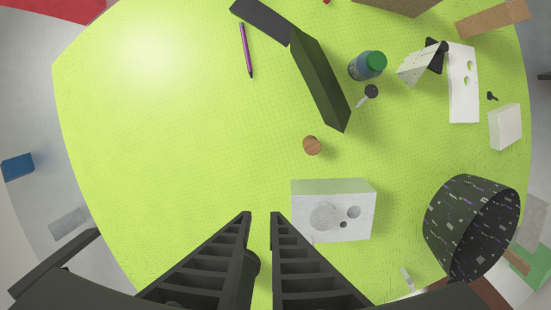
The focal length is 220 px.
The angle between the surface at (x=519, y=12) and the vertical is 90°.
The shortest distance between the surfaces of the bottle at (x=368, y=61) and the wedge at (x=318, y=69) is 24 mm.
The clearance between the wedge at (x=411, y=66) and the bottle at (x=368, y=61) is 52 mm.
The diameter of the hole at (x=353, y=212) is 24 mm.
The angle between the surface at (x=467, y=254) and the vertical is 6°.
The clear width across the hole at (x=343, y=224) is 13 mm.
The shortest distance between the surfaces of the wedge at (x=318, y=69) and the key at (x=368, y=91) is 9 mm.
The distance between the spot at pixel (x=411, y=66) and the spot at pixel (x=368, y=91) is 90 mm.
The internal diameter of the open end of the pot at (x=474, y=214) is 227 mm.
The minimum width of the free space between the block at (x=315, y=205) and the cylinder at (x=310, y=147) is 53 mm.
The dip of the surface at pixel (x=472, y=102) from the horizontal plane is 0°.
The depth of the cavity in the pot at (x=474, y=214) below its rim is 134 mm.
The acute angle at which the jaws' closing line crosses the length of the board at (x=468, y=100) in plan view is 84°.
